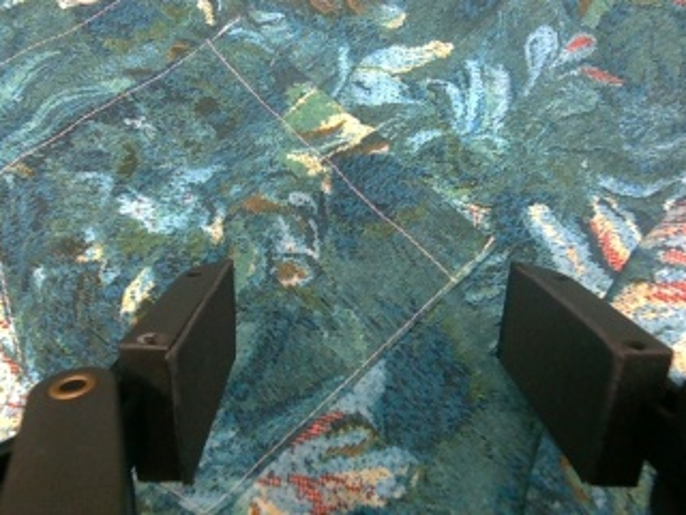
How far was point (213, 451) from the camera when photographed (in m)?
0.095

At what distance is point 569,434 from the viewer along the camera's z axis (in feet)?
0.249

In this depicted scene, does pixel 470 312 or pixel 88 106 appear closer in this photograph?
pixel 470 312

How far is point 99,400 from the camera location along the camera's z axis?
58mm

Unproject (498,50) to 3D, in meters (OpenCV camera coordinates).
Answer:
(0.047, -0.063, 0.143)

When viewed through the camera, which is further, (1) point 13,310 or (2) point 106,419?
(1) point 13,310

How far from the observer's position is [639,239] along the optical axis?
121 millimetres

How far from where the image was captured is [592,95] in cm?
13.9

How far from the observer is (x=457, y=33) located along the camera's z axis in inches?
5.71

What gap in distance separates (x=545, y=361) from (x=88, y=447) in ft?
0.230

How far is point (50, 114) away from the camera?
0.434 feet

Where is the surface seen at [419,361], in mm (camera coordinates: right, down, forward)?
(18, 24, 110)

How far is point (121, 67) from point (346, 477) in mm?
132

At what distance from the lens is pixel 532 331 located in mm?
85

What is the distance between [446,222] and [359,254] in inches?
0.97

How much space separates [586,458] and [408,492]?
0.042m

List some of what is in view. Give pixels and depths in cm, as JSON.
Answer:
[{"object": "stitched chest pocket", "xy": [224, 226], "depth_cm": 12.0}]

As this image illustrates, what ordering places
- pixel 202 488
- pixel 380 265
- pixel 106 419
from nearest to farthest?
pixel 106 419, pixel 202 488, pixel 380 265
